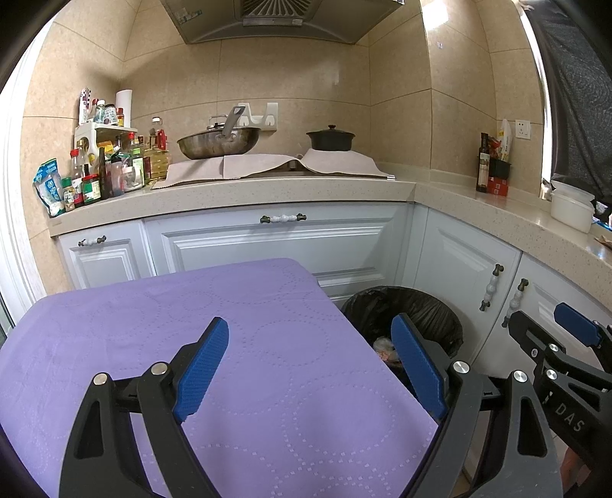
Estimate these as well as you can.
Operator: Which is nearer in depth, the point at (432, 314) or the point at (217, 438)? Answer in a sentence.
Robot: When the point at (432, 314) and the point at (217, 438) are compared by distance to the camera, the closer is the point at (217, 438).
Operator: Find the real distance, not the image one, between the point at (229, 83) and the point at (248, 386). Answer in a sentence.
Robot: The direct distance between the point at (229, 83) and the point at (248, 386) works out to 117.3 cm.
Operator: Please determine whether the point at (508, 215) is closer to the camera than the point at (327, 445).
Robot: no
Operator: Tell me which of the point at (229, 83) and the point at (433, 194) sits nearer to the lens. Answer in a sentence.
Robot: Of the point at (229, 83) and the point at (433, 194), nearest the camera position is the point at (433, 194).
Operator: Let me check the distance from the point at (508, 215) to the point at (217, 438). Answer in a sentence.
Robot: The 3D distance between the point at (508, 215) and the point at (217, 438) comes to 57.4 cm.
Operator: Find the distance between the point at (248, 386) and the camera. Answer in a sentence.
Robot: From the lens, the point at (248, 386) is about 22.9 cm away.
